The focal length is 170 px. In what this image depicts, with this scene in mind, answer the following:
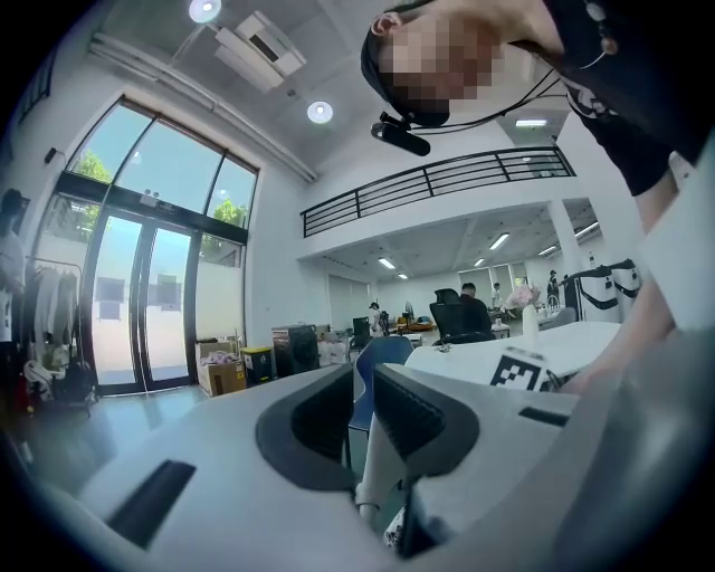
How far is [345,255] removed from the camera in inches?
175.53

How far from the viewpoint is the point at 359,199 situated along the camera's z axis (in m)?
3.304

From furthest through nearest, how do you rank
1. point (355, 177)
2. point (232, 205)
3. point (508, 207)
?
point (355, 177)
point (232, 205)
point (508, 207)

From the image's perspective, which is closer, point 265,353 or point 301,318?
point 265,353

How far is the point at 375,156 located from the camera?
326.9 centimetres

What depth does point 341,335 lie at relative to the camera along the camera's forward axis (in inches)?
151.93

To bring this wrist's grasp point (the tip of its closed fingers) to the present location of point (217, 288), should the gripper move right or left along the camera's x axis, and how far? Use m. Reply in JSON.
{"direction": "left", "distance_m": 2.364}

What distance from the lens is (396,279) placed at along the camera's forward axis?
6.828 metres

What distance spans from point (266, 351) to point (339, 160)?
448.9 centimetres

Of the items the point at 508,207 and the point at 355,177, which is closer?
the point at 508,207

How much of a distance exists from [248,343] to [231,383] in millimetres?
1064

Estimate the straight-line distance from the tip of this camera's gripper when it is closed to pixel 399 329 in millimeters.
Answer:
6302

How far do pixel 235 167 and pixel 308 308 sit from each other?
356.1 centimetres

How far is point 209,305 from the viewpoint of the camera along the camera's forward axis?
84.18 inches

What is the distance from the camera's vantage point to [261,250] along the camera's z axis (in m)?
2.895

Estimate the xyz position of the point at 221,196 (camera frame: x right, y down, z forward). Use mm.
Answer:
(-2595, -1648, 2424)

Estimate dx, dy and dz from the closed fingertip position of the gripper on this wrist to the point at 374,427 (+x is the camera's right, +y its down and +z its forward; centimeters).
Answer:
(2.8, 29.8, 22.5)

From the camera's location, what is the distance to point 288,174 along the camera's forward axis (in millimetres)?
3602

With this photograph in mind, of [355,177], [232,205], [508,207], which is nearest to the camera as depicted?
[508,207]

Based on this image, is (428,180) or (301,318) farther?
(301,318)

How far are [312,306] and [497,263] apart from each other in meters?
6.782

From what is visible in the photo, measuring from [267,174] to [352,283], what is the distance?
13.477 ft

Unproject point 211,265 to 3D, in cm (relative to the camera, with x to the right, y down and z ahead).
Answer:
(-244.3, -30.1, 224.2)

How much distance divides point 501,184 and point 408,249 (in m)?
2.558

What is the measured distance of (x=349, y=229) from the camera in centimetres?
315.2

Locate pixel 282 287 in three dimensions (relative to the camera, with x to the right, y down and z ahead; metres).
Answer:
(-1.568, 0.084, 3.213)

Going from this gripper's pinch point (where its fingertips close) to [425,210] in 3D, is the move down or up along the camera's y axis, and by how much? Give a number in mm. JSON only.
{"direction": "up", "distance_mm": 1263}
